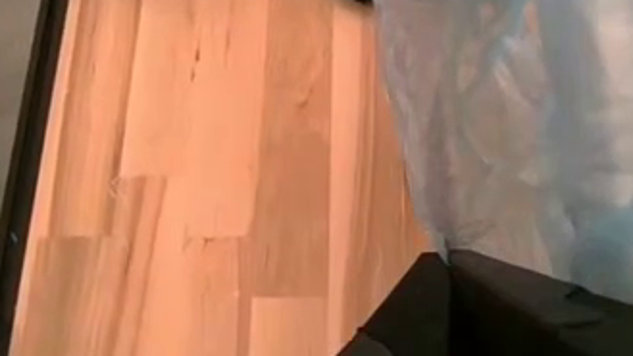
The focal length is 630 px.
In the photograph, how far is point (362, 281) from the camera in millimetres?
352

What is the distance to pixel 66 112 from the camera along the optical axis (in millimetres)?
418

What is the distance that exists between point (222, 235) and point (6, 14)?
1350 mm

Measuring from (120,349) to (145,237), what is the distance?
0.210 feet

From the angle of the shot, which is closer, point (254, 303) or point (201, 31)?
point (254, 303)

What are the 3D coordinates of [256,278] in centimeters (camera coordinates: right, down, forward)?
(-3.3, 5.7, 36.4)

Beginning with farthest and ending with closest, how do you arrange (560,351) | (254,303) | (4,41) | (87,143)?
(4,41), (87,143), (254,303), (560,351)

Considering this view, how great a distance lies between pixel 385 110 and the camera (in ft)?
1.25

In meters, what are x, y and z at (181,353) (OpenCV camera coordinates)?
(-0.074, 0.097, 0.359)

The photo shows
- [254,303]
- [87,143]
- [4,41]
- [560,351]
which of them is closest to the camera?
[560,351]

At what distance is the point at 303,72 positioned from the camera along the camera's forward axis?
1.306 ft

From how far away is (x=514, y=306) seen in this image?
0.236 ft

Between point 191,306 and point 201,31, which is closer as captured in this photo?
point 191,306

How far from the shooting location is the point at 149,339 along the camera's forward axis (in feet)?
1.20

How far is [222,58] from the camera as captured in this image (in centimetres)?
41.1

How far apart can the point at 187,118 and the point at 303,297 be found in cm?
13.6

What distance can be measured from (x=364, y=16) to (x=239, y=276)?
0.18 metres

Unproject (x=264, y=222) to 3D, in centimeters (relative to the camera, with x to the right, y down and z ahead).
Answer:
(-2.9, 2.6, 37.3)

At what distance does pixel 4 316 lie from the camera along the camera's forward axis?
384 millimetres

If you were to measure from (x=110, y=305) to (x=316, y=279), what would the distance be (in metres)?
0.12

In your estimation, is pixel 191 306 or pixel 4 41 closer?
pixel 191 306

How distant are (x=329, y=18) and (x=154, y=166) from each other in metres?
0.14

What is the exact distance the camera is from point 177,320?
1.196 feet
